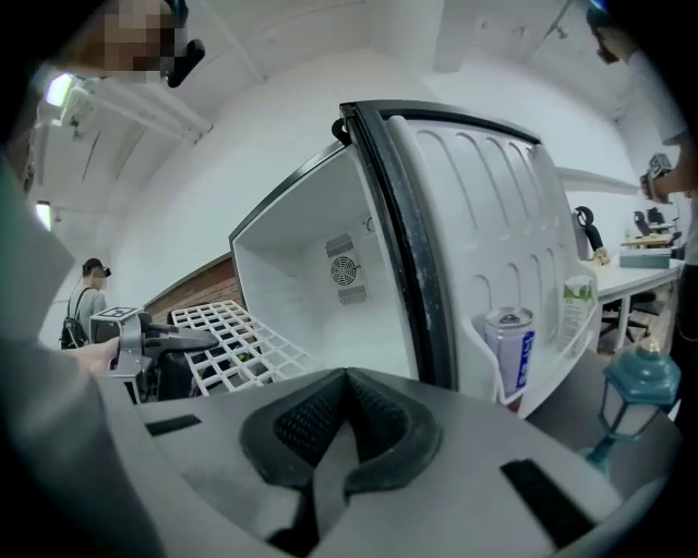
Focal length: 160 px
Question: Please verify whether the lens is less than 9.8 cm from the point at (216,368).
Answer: No

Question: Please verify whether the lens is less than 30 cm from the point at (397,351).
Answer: No

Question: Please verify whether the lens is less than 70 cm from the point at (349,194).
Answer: Yes

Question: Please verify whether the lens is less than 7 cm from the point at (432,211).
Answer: No

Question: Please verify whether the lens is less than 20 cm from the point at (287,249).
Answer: No

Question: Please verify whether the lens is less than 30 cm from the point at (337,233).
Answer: No

